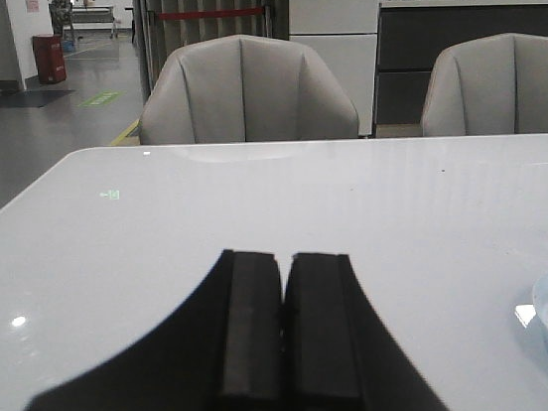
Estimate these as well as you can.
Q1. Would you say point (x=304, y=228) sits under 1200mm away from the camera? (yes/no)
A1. Yes

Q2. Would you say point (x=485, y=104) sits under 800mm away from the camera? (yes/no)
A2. No

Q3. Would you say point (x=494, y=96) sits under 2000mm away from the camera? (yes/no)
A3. Yes

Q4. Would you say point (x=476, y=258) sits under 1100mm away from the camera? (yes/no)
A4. Yes

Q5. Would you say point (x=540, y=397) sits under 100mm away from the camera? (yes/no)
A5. No

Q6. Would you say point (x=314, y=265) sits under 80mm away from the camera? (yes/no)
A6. No

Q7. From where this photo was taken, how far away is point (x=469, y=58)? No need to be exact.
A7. Roughly 1042mm

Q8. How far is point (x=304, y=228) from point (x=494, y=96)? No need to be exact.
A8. Roughly 706mm

